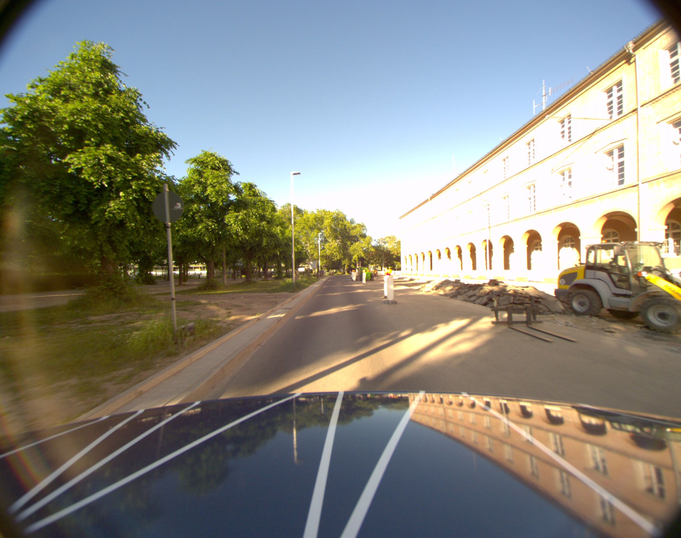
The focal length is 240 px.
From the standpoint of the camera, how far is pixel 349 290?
18840 mm

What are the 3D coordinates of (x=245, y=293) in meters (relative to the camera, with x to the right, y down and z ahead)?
(-6.03, 1.38, 15.00)

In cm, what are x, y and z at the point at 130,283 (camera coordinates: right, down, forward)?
(-902, 50, 1020)

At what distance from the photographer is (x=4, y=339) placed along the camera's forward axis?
5.49 meters

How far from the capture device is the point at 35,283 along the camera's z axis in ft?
70.9

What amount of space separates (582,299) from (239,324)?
424 inches

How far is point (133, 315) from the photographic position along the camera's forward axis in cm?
833

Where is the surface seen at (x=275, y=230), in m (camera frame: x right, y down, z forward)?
(-8.18, -5.04, 29.40)

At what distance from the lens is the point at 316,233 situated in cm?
6323

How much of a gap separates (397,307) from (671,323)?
7141mm

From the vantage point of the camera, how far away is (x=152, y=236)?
36.2 ft

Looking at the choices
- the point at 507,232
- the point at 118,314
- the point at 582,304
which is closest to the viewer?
the point at 582,304

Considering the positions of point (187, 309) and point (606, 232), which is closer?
point (187, 309)

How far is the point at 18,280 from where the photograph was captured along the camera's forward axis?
20.5 m

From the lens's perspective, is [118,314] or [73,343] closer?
[73,343]

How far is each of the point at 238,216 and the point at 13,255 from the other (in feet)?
52.7

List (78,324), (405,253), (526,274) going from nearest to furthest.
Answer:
(78,324) < (526,274) < (405,253)

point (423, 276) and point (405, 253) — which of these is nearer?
point (423, 276)

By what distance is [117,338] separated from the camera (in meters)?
5.40

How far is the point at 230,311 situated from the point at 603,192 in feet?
74.1

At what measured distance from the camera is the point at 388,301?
35.5 ft

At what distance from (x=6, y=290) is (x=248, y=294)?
17.5m

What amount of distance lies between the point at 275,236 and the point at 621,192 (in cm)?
2535
